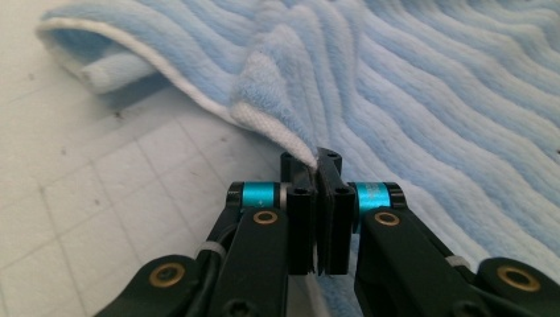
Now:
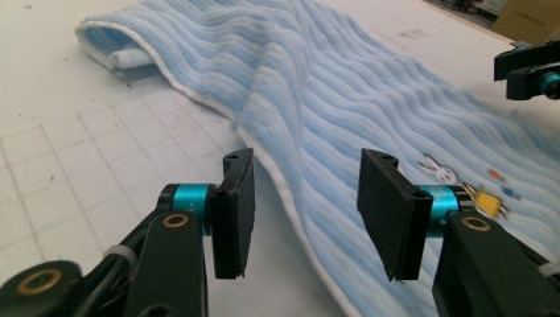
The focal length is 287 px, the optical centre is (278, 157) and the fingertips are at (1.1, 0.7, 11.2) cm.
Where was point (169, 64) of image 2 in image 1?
[185, 69]
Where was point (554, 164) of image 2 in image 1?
out of view
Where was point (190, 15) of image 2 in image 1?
out of view
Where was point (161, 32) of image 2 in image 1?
[163, 17]
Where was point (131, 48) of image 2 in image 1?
[114, 55]
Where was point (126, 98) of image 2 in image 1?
[113, 144]
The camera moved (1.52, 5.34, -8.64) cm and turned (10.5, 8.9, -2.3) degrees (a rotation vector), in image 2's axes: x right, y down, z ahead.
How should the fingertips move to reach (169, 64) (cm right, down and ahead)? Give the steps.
Same point in image 1: (185, 69)
Lens distortion: small
Corrected for the turn = (185, 69) rotated by (-10.5, -8.9, 2.3) degrees = (140, 116)
Disparity in y = 116 - 64 = 52 px
Pixels from centre = 116 - 157 = -41 px
Depth = (focal length * move down - pixels from centre * move ahead) / disparity = (287 * 5.34 - (-41) * (-8.64)) / 52 = (1532.58 - 354.24) / 52 = 1178.34 / 52 = 22.7 cm
Right of the camera = (x - centre x) * depth / focal length = (169 - 278) * 22.7 / 287 = -8.6 cm
Down from the camera = (y - centre y) * depth / focal length = (64 - 157) * 22.7 / 287 = -7.4 cm
Offset = (right, down, depth) - fingertips = (-8.6, -7.4, 22.7) - (1.1, 0.7, 11.2) = (-9.7, -8.1, 11.5) cm
Between the fingers? no
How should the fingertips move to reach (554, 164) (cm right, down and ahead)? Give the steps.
Same point in image 1: out of view, so can't triangulate
Estimated depth ~ 23.0 cm
Right of the camera ~ 22.3 cm
Down from the camera ~ 0.6 cm
Offset = (right, down, depth) - fingertips = (22.3, 0.6, 23.0) - (1.1, 0.7, 11.2) = (21.2, -0.1, 11.8) cm
Between the fingers? no
